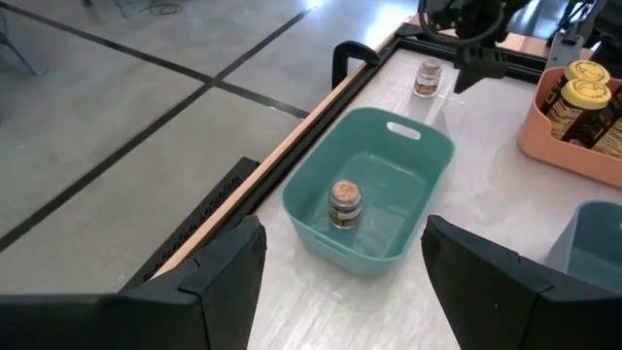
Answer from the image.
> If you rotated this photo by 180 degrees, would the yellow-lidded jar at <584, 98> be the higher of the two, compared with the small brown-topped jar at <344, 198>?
no
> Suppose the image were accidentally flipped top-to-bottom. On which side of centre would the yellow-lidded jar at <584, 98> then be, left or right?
right
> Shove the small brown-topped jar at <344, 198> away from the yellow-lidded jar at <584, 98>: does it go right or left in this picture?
left
